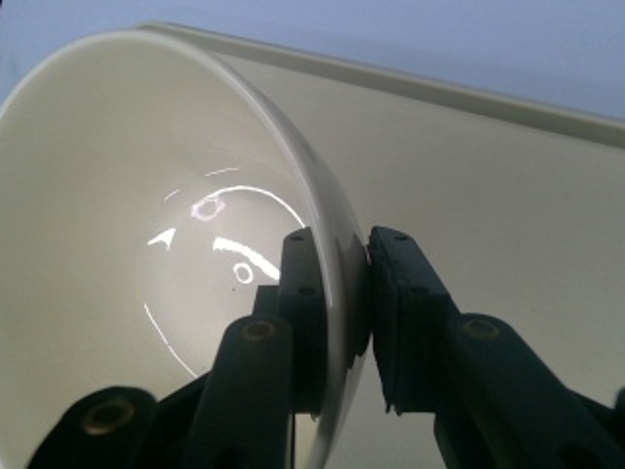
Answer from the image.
> Which object, the spot at pixel (x=38, y=200) or the spot at pixel (x=0, y=75), has more distance to the camera?
The spot at pixel (x=0, y=75)
> What's the range from the camera to the spot at pixel (x=153, y=339)?
17.4 cm
> Check whether the distance from the camera to the spot at pixel (x=321, y=149) exceeds 20 cm.
Yes
> Is the spot at pixel (x=370, y=303) less than 4 cm from the camera?
No
> What is the distance between the camera and the spot at pixel (x=67, y=266)?
15.6 cm
